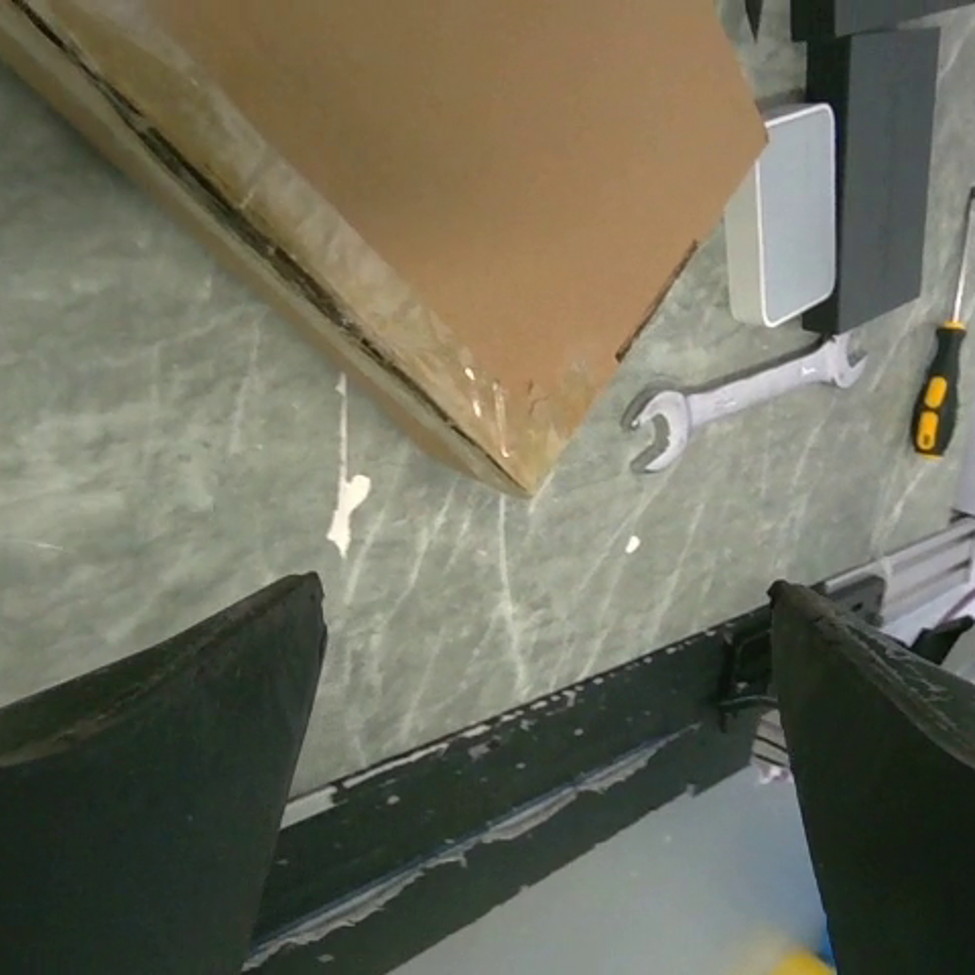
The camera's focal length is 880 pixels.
the box at (x=453, y=167) lateral displacement:
33 mm left
sideways move to the wrench:
60 mm right
range to the wrench:
463 mm
the box at (x=453, y=167) distance to camera:
260 mm
